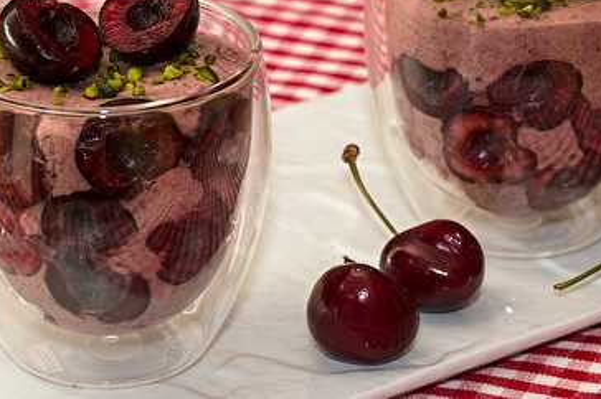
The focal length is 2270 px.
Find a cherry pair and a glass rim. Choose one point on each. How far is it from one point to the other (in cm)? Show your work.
Cherry pair: at (393, 287), depth ≈ 59.5 cm
Glass rim: at (103, 111), depth ≈ 55.2 cm
Offset in the image plane ≈ 8.6 cm
Depth offset = 59.5 - 55.2 = 4.3 cm
Straight-line distance = √(offset in the image plane² + depth offset²) = √(8.6² + 4.3²) = 9.6 cm
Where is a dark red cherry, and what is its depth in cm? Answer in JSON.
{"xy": [47, 33], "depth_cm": 56.5}
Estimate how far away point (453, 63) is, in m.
0.634
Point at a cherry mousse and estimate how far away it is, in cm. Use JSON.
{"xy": [104, 157], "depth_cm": 55.3}
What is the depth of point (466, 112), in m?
0.639
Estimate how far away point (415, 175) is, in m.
0.672
